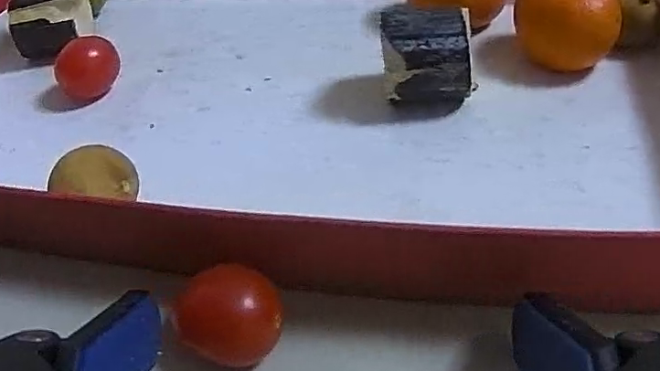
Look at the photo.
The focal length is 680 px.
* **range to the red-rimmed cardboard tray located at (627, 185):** 8.2 in.
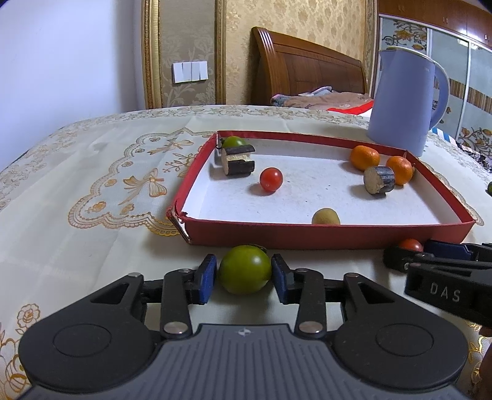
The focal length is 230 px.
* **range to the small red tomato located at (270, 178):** 9.6 in.
